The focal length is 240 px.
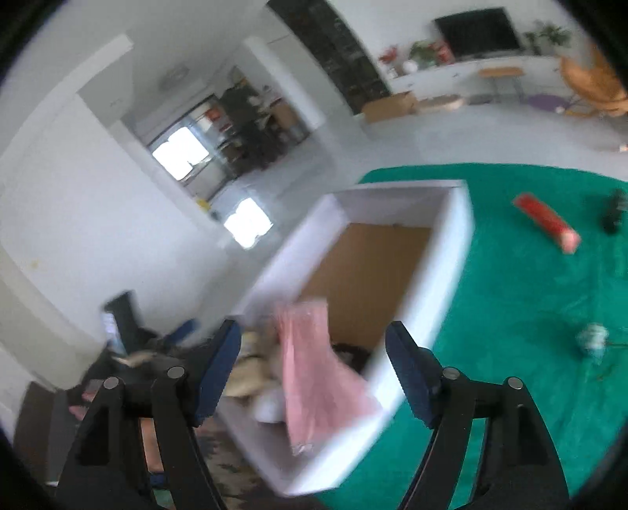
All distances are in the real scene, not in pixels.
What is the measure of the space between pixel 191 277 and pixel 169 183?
169.7cm

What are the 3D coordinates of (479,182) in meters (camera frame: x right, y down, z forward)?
(0.388, -0.181, 0.443)

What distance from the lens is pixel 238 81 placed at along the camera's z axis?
3.68 metres

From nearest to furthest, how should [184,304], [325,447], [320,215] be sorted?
1. [325,447]
2. [320,215]
3. [184,304]

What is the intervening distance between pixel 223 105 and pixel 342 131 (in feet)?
8.08

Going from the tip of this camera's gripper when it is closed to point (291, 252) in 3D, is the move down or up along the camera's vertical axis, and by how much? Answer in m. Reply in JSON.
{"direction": "up", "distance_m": 0.054}

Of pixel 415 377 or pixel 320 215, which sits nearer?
pixel 415 377

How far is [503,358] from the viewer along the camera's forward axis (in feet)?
0.75

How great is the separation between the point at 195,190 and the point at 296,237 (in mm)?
4807

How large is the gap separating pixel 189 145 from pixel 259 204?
2.68 meters

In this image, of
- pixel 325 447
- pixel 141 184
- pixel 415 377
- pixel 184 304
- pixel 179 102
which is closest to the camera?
pixel 415 377

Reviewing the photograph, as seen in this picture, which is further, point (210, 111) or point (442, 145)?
point (210, 111)

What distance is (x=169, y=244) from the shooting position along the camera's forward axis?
1855mm

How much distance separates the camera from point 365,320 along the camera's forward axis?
0.42 m

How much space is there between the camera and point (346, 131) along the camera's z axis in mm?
3164

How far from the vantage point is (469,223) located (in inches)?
15.75

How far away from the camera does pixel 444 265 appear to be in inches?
12.79

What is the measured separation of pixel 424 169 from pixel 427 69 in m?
2.42

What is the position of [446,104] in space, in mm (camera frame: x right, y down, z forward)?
(1424, -1659, 1887)

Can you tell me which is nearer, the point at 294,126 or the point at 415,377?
the point at 415,377

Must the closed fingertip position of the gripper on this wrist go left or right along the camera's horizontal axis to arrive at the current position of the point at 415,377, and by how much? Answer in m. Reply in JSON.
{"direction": "right", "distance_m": 0.039}

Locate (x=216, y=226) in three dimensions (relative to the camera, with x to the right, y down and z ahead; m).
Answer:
(-1.364, -0.493, 3.301)

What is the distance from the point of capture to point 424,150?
1.75m

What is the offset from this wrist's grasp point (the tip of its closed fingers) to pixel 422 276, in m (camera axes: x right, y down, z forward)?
(0.138, -0.016, 0.153)

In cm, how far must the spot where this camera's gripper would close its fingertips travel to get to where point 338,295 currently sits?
37.2

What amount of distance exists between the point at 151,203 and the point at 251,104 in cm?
337.7

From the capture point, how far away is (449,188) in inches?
13.72
